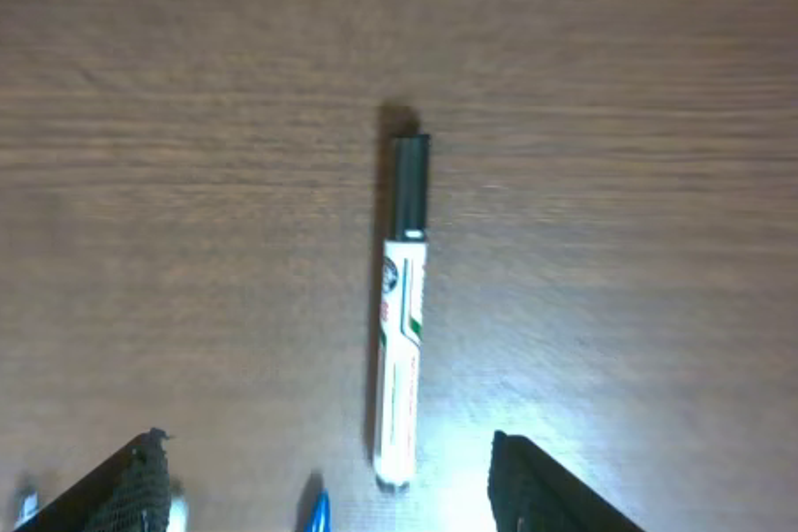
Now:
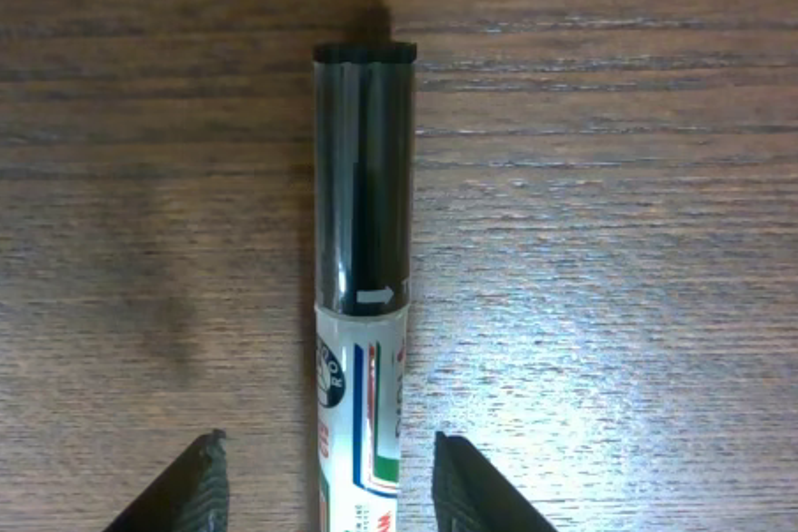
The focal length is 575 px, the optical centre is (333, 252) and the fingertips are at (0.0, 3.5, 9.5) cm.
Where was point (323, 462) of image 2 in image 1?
[383, 323]
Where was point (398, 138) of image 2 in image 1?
[423, 173]
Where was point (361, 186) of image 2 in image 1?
[409, 189]
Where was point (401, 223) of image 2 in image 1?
[425, 207]
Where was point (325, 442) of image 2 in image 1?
[386, 311]
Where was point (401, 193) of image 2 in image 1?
[424, 197]
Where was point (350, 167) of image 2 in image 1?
[405, 181]
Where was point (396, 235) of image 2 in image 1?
[422, 211]
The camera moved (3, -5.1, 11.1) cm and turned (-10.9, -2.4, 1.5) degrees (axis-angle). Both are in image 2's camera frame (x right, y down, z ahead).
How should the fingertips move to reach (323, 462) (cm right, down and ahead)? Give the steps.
Match in image 1: (383, 323)
Lens distortion: small
With the camera's turn undone = (383, 323) rotated by (10.9, 2.4, -1.5) degrees = (408, 212)
Shift in y = 212 - 462 = -250 px
Pixels from centre = 212 - 252 = -40 px
Depth = (focal length · move down - pixels from centre · move ahead) / shift = (575 · (-5.1) - (-40) · 11.1) / (-250) = (-2932.5 - (-444)) / (-250) = -2488.5 / (-250) = 10.0 cm
Right of the camera = (x - centre x) · depth / focal length = (323 - 333) · 10.0 / 575 = -0.2 cm
Down from the camera = (y - centre y) · depth / focal length = (462 - 252) · 10.0 / 575 = 3.7 cm
Offset = (right, down, depth) - fingertips = (-0.2, 3.7, 10.0) - (0.0, 3.5, 9.5) = (-0.2, 0.2, 0.5) cm
Between the fingers? yes
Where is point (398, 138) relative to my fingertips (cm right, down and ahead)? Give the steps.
Match in image 1: (423, 173)
Lens distortion: small
With the camera's turn undone = (423, 173) rotated by (10.9, 2.4, -1.5) degrees = (449, 53)
Shift in y = 53 - 138 = -85 px
Pixels from centre = 53 - 252 = -199 px
Depth = (focal length · move down - pixels from centre · move ahead) / shift = (575 · (-5.1) - (-199) · 11.1) / (-85) = (-2932.5 - (-2208.9)) / (-85) = -723.6 / (-85) = 8.5 cm
Right of the camera = (x - centre x) · depth / focal length = (398 - 333) · 8.5 / 575 = 1.0 cm
Down from the camera = (y - centre y) · depth / focal length = (138 - 252) · 8.5 / 575 = -1.7 cm
Offset = (right, down, depth) - fingertips = (1.0, -1.7, 8.5) - (0.0, 3.5, 9.5) = (1.0, -5.2, -1.0) cm
Between the fingers? no
